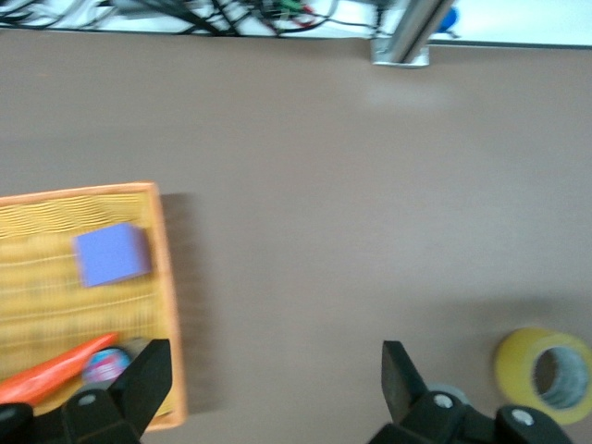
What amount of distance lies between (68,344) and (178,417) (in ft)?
0.59

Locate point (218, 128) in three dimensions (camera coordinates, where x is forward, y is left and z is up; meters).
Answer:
(0.503, 0.113, 0.138)

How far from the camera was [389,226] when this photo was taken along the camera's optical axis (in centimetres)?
50.3

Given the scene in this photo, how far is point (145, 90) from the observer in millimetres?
503

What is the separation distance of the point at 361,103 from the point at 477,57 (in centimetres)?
20.2

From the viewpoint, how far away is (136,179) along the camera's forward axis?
1.591ft

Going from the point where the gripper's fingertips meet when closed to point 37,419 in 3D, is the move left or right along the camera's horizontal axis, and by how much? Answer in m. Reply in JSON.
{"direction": "left", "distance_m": 0.065}

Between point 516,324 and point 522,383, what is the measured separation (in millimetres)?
82

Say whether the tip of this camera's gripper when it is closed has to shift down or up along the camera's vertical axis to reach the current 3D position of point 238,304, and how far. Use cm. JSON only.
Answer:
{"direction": "down", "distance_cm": 4.2}

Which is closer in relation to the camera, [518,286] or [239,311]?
[239,311]

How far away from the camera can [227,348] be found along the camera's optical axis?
1.522 ft

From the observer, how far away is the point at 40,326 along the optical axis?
45.0cm

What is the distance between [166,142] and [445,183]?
0.40 metres

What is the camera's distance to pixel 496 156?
0.53 meters

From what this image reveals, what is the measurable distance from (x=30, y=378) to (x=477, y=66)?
28.94 inches

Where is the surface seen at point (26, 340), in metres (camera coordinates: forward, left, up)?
(0.447, 0.343, -0.145)

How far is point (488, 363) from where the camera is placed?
0.49 m

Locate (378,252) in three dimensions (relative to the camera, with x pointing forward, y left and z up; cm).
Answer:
(49.7, -11.0, -3.6)

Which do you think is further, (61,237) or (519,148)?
(519,148)

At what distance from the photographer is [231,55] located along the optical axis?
0.52 meters

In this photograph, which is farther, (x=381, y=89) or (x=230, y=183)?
(x=381, y=89)

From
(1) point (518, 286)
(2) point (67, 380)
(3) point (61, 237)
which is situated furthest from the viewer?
(1) point (518, 286)

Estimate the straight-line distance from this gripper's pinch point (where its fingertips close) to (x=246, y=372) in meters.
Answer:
0.33

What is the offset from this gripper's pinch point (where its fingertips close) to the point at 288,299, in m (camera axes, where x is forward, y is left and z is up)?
(0.315, 0.004, -0.035)

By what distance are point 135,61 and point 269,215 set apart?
29.3 cm

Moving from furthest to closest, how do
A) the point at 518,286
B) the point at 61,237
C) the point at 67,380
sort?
the point at 518,286 → the point at 61,237 → the point at 67,380

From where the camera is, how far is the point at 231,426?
45.2 centimetres
